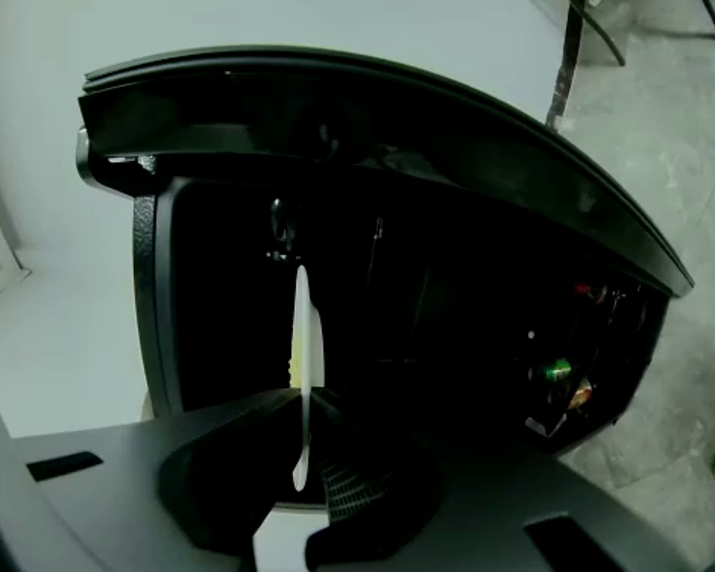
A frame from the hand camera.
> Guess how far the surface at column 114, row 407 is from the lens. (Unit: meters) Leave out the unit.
0.451
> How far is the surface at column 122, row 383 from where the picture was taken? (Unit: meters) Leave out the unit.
0.476
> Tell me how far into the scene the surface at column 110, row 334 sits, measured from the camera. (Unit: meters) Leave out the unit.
0.431
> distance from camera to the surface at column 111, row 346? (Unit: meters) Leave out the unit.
0.442
